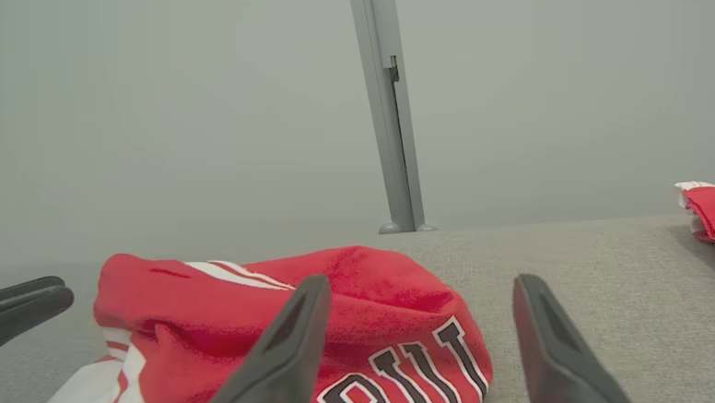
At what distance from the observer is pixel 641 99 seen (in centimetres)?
59.4

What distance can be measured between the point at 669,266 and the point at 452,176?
0.427 metres

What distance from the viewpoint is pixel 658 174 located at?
62.2 centimetres

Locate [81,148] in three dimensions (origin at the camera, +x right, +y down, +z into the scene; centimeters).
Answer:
(-48.1, -9.1, 86.6)

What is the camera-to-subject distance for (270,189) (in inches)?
31.93

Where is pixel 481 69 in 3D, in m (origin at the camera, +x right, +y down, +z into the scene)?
(0.173, -0.183, 0.638)

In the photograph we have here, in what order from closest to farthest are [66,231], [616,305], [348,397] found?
[348,397] < [616,305] < [66,231]

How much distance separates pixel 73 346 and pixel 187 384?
0.234 metres

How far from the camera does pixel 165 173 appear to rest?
2.780 ft

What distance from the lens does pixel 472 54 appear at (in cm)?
63.4

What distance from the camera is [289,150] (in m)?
0.775

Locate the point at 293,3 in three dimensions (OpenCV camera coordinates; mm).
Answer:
(-88, -278, 686)

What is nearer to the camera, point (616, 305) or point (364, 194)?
point (616, 305)

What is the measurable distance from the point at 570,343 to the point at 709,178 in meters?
0.707

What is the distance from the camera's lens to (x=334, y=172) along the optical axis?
77.1cm

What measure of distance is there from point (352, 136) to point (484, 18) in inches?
10.21

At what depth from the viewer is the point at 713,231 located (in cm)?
28.0

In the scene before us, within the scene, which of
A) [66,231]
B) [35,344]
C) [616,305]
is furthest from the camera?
[66,231]

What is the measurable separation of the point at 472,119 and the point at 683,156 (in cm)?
30.6

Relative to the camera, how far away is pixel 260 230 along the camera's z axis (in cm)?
84.8

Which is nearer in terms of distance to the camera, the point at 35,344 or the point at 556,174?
the point at 35,344

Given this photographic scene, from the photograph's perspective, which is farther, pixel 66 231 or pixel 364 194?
pixel 66 231

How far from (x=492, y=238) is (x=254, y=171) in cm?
50.9
